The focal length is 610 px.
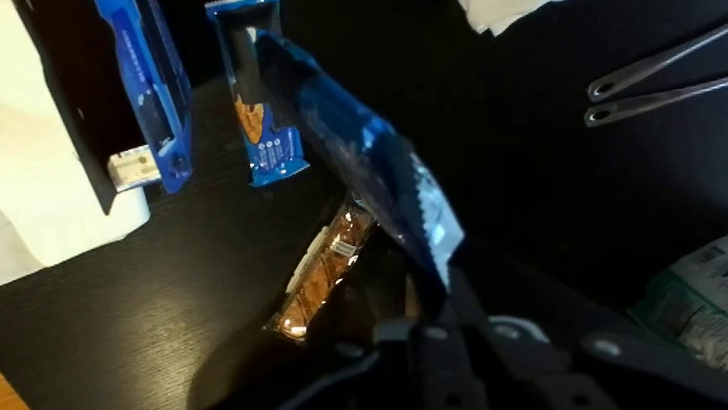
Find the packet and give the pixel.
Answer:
(367,150)

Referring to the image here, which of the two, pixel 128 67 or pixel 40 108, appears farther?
pixel 40 108

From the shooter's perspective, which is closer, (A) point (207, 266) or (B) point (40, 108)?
(B) point (40, 108)

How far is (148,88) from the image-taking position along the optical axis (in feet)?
0.901

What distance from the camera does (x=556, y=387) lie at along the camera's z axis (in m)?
0.101

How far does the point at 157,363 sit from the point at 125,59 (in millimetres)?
351

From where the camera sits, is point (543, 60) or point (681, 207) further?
point (681, 207)

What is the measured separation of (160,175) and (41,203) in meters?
0.151

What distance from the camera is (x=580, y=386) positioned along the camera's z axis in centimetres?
10.2

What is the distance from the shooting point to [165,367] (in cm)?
53.4

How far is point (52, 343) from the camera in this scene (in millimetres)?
490

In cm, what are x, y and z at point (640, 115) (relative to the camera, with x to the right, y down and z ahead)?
(24.7, -8.0, 56.9)

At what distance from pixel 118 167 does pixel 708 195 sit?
1.907 ft

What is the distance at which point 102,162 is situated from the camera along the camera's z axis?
28.9cm

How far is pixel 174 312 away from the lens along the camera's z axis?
0.513 metres

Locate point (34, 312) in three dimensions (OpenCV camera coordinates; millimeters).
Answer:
(-265, 86, 473)

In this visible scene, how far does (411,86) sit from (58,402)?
1.336 feet

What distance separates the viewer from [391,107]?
1.608 ft
